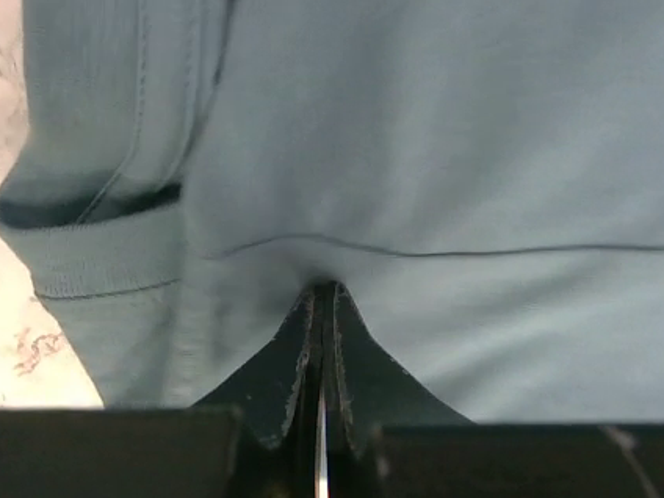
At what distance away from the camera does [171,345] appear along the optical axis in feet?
0.513

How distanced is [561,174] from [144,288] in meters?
0.096

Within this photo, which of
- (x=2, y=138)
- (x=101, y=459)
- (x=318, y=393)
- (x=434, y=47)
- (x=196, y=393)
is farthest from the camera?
(x=196, y=393)

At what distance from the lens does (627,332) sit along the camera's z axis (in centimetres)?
15.2

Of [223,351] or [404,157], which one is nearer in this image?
[404,157]

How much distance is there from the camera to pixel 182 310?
0.147 meters

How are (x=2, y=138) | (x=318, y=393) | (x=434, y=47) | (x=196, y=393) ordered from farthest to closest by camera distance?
(x=196, y=393) > (x=2, y=138) > (x=434, y=47) > (x=318, y=393)

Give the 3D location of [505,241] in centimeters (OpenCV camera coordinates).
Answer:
(3.8, -0.2, 13.5)

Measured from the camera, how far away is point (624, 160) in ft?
0.404

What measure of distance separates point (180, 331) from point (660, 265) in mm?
113

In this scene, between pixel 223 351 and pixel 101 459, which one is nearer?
pixel 101 459

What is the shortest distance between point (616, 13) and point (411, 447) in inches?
4.02

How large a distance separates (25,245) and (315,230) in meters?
0.063

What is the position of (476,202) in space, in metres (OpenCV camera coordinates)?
(0.030, -0.010, 0.129)

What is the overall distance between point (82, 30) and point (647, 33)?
0.332 ft

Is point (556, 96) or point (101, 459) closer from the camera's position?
point (101, 459)

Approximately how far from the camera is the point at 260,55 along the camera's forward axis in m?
0.113

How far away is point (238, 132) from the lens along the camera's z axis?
0.120m

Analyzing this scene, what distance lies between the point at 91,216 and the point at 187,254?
22mm

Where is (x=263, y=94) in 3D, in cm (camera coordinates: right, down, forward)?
(-1.3, -2.9, 11.7)

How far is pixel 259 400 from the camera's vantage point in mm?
83

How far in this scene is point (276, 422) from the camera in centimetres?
7.4

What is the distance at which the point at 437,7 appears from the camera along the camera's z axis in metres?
0.107
